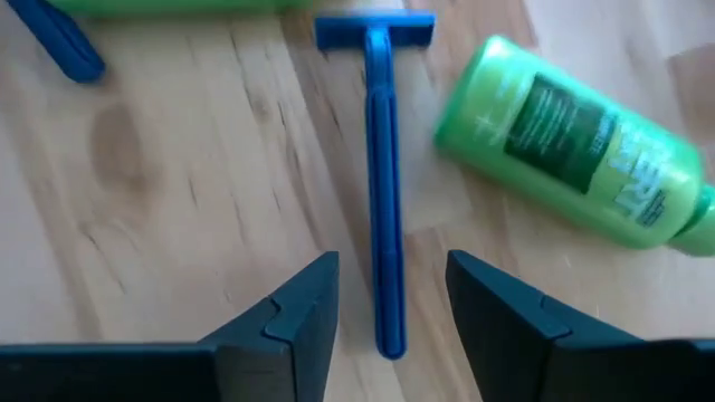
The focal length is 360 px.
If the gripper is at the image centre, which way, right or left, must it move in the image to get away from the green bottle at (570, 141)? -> Left.
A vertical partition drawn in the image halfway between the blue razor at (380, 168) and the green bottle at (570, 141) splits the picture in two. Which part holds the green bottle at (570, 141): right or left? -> Right.
